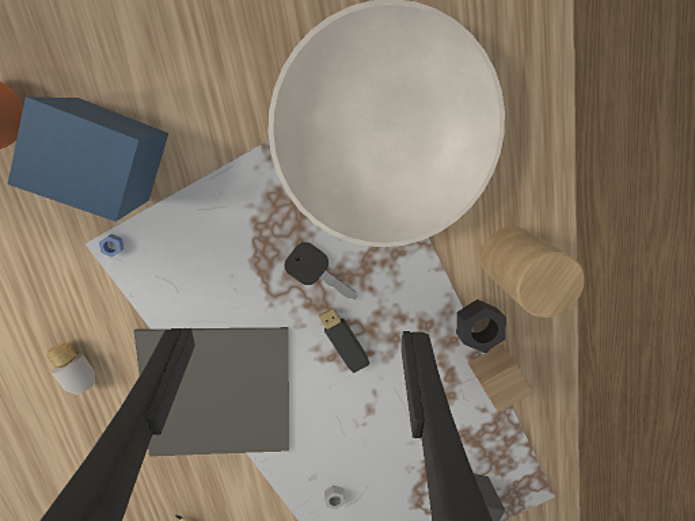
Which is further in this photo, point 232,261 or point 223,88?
point 232,261

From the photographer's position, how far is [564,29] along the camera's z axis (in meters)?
0.306

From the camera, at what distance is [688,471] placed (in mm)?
1687

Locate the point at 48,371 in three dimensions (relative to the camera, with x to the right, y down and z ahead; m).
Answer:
(-0.221, 0.082, 0.349)

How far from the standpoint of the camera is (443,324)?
0.364 meters

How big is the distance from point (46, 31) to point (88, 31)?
0.024 meters

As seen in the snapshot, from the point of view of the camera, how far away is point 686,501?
1733 millimetres

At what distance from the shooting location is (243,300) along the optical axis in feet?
1.123

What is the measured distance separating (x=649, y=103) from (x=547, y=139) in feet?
3.901

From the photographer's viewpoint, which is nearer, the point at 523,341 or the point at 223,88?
the point at 223,88

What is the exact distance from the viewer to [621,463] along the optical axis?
1.646m

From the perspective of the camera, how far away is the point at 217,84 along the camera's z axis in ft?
0.978

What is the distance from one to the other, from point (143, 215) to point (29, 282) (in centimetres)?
9.5

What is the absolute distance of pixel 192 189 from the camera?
12.37 inches

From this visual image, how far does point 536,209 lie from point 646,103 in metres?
1.187

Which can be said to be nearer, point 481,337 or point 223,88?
point 223,88

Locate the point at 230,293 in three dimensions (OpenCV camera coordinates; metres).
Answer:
(-0.084, 0.024, 0.340)
